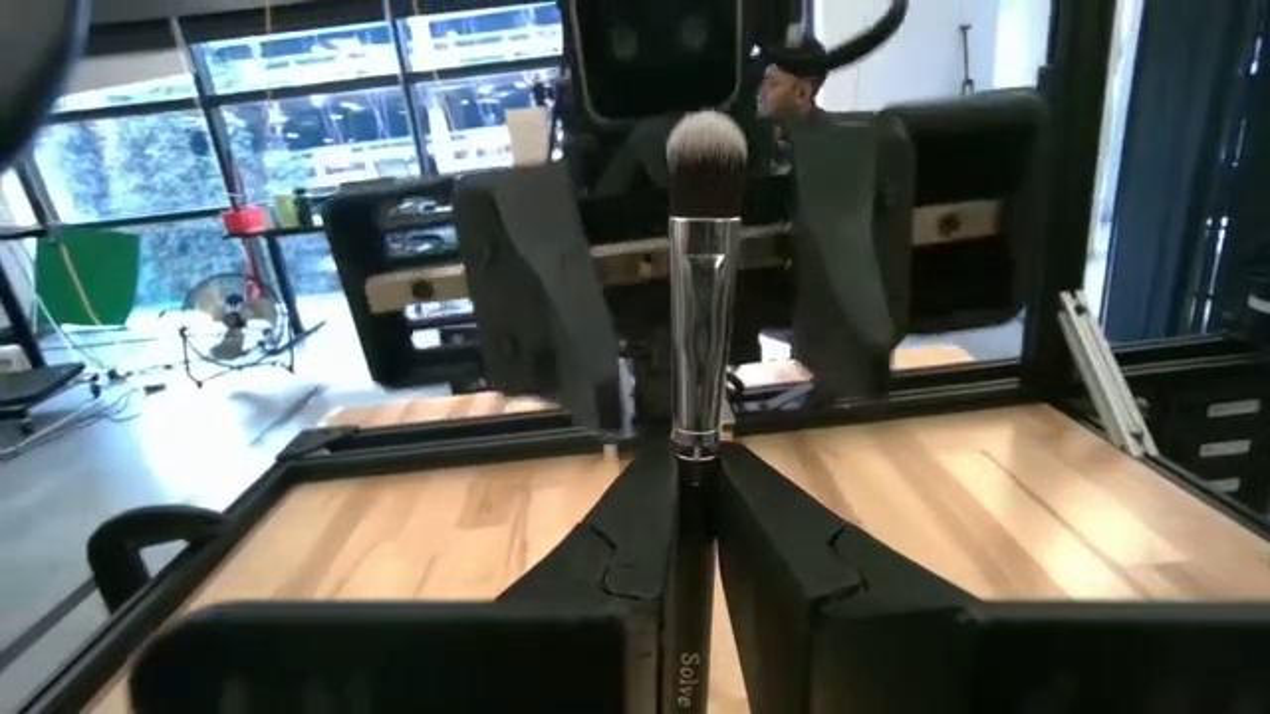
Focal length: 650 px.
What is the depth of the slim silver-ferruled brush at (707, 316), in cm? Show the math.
Real span ≈ 5.1 cm
Endpoints: (707, 112), (707, 459)
Span in pixels = 459 − 112 = 347 px
Distance from the camera = focal length × real span ÷ span in pixels = 650 × 5.1 ÷ 347 = 9.6 cm
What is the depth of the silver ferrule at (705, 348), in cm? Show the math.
Real span ≈ 3.6 cm
Endpoints: (705, 219), (705, 459)
Span in pixels = 459 − 219 = 240 px
Distance from the camera = focal length × real span ÷ span in pixels = 650 × 3.6 ÷ 240 = 9.8 cm
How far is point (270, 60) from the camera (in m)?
3.689
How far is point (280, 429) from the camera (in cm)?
291.4
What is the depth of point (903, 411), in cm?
60.3
